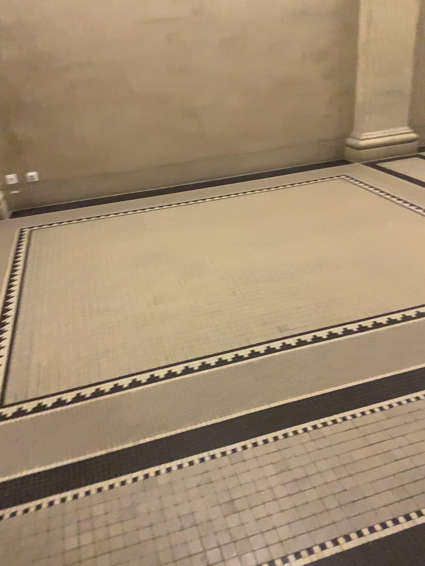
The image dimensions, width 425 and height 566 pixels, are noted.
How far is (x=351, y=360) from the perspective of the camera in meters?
2.07

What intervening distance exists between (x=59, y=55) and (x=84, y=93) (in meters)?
0.35

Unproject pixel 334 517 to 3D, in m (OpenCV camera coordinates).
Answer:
(0.37, 0.73, 1.41)

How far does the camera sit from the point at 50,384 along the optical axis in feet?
6.84

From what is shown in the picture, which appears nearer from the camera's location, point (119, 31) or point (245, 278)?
point (245, 278)

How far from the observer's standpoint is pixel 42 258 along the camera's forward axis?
11.1 feet

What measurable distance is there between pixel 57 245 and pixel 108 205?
944 millimetres

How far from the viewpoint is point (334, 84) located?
16.1ft

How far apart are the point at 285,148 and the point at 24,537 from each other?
438 cm

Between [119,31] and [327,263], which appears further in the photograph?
[119,31]

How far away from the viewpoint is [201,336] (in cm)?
233

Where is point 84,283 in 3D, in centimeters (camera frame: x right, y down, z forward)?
(-80, 4, 296)

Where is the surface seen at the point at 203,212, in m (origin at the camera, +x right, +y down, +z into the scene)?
(-0.07, -0.55, 4.01)

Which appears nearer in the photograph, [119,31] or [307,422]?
[307,422]

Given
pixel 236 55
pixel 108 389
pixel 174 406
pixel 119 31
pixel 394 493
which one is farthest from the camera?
pixel 236 55

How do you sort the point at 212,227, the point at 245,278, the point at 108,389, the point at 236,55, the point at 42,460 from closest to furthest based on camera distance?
the point at 42,460 → the point at 108,389 → the point at 245,278 → the point at 212,227 → the point at 236,55

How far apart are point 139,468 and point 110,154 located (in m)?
3.51

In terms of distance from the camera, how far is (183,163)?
187 inches

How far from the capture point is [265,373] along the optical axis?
6.70ft

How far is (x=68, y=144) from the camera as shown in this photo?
4.38 m

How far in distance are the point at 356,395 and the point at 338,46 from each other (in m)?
4.10

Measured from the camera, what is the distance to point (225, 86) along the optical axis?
14.9 feet

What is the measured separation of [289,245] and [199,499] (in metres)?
2.04
